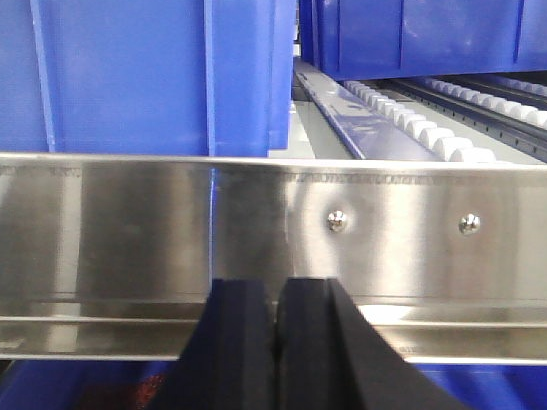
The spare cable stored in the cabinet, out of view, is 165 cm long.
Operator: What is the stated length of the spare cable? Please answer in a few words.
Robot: 165 cm long
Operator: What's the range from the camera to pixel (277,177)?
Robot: approx. 20.9 centimetres
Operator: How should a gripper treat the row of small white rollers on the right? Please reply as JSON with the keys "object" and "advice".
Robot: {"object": "row of small white rollers", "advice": "Avoid gripping or pressing hard on them, and keep the fingers clear of the gaps between them."}
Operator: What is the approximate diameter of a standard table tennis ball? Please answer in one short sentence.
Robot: A standard table tennis ball is about 40 millimetres in diameter.
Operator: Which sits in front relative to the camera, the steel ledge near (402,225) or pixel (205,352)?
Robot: pixel (205,352)
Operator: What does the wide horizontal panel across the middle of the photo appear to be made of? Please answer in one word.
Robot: Metal
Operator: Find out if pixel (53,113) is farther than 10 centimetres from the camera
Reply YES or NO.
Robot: YES
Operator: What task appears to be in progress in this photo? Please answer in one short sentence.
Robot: The gripper appears to be positioned in front of a metal-framed structure, but the exact task is not clear.
